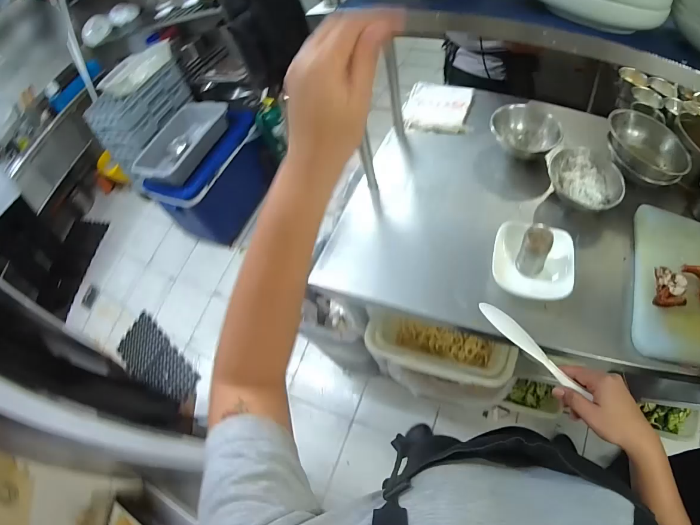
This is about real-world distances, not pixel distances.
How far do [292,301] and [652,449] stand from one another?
0.399 m

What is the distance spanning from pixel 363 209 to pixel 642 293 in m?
0.609

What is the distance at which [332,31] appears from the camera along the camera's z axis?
227mm

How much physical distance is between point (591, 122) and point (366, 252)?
4.669ft

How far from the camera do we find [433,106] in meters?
0.895

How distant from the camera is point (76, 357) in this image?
1.709 m

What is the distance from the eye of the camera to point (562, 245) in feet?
1.909

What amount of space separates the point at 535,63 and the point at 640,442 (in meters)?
1.218

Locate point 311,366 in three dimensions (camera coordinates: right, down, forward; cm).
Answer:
(-17.1, 44.6, 153.2)

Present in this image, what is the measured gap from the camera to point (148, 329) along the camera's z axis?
178.7 centimetres

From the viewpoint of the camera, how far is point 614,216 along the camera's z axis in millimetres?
652

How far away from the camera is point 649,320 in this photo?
476 millimetres

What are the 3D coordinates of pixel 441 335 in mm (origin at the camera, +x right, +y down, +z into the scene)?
(227, 185, 892)

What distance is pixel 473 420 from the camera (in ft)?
4.148

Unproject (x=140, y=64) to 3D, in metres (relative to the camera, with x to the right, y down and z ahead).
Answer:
(-1.163, -1.023, 1.526)

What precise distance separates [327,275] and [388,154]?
0.343m

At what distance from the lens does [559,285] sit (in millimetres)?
552

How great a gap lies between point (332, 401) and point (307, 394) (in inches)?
4.23
